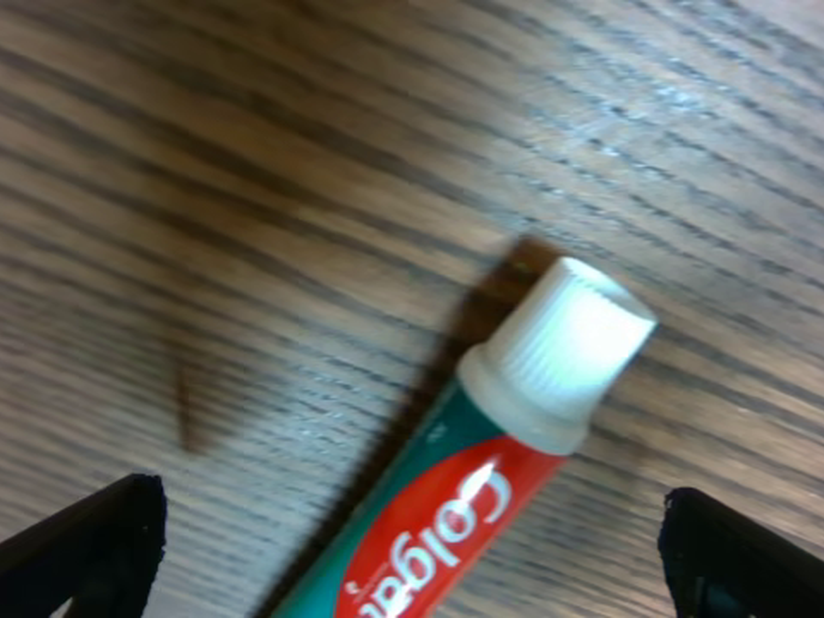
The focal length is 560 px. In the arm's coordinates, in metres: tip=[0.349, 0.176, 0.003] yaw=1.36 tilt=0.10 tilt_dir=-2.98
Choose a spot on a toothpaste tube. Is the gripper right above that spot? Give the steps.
Toothpaste tube: pixel (502, 430)
Going straight down, the gripper lands at: (404, 507)
Error right in the image ~ 0.015 m
Error up in the image ~ 0.023 m
Image right, in the arm's axes = (cos(yaw), sin(yaw)) = (cos(1.36), sin(1.36)) = (0.209, 0.978)
Image up, in the arm's axes = (-sin(yaw), cos(yaw)) = (-0.978, 0.209)
Move = error right * image right + error up * image up = 0.015 * (0.209, 0.978) + 0.023 * (-0.978, 0.209) = (-0.019, 0.019) m
New position = tip + move = (0.349, 0.176) + (-0.019, 0.019) = (0.330, 0.195) m
Length of the move = sqrt((-0.019)**2 + 0.019**2) = 0.027 m
Lined up (within 0.02 m)? 0.027 >= 0.02, so no
